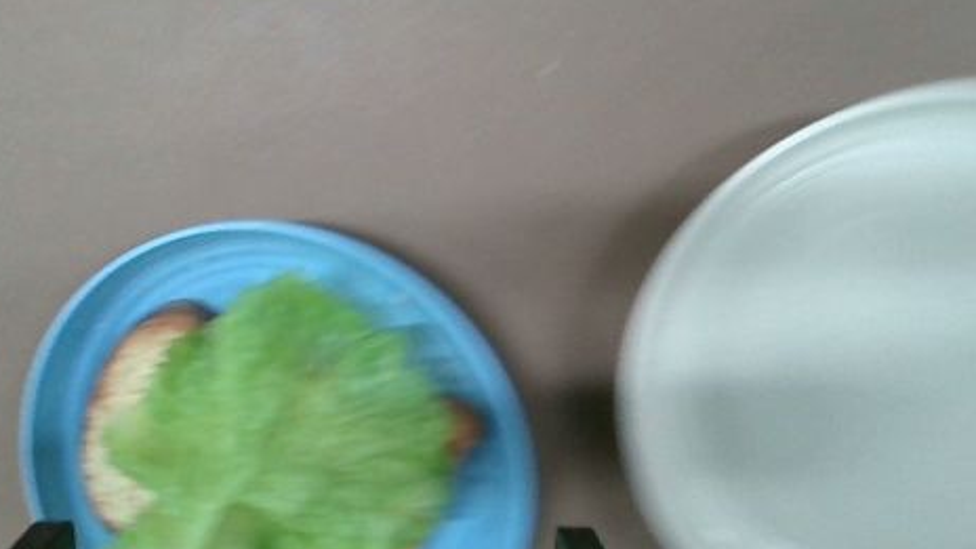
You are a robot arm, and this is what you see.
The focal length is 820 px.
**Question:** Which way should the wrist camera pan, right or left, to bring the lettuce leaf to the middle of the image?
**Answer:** left

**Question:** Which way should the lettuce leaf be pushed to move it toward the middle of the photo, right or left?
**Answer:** right

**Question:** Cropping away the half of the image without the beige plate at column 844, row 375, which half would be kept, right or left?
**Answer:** right

